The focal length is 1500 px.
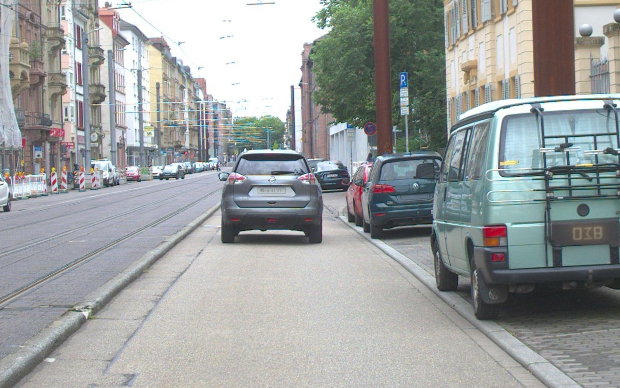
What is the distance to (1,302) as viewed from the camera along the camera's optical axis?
15068mm

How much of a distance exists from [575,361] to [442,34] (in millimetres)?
50995

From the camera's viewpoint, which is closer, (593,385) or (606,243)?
(593,385)

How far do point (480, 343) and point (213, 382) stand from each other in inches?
124

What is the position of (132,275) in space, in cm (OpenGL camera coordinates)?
(-215, -99, -1825)

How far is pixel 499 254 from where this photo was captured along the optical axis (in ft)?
42.8

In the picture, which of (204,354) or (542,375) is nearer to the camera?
(542,375)

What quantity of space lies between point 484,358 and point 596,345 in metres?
1.07

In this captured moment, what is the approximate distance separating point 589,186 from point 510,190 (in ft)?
2.26

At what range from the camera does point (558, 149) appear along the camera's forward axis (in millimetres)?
13109

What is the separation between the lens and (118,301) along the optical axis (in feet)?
51.0

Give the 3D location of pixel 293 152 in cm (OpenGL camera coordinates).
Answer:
(-29, 74, -2679)

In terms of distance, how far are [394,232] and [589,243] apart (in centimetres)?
1546

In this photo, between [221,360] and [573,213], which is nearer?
[221,360]

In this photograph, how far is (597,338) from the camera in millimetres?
12560

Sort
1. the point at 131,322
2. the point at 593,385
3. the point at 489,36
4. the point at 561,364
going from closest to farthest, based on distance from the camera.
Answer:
the point at 593,385, the point at 561,364, the point at 131,322, the point at 489,36

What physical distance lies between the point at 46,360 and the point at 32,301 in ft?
13.9

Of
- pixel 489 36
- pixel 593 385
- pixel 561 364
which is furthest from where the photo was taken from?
pixel 489 36

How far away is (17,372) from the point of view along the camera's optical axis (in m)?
9.99

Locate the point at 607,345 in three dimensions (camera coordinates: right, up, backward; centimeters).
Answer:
(237, -120, -1200)

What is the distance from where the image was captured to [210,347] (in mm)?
12147

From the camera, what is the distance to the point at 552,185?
13.0m

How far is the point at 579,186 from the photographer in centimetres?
1303
